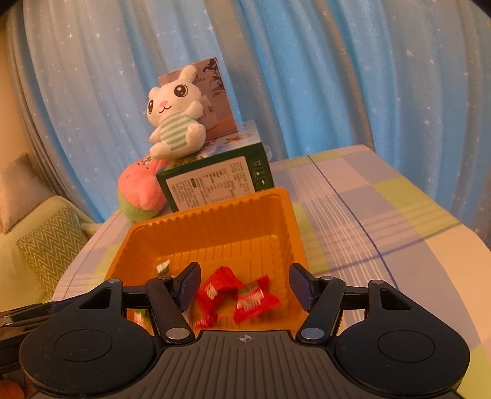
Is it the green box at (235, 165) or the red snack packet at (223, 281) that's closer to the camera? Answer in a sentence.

The green box at (235, 165) and the red snack packet at (223, 281) differ in depth, and the closer of them is the red snack packet.

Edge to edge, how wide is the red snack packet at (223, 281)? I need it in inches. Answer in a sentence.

To grasp the red snack packet at (223, 281), the gripper must open about 1.2 inches.

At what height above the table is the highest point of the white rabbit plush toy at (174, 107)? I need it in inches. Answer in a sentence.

Measured up from the table, the highest point of the white rabbit plush toy at (174, 107) is at 11.0 inches.

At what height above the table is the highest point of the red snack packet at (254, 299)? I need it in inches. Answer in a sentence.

The top of the red snack packet at (254, 299) is 1.4 inches above the table.

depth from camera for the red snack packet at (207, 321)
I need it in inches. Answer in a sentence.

Measured from the camera, the red snack packet at (207, 321) is 9.9 inches away.

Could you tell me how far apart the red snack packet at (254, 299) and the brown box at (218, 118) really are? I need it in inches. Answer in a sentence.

The actual distance between the red snack packet at (254, 299) and the brown box at (218, 118) is close to 15.5 inches.

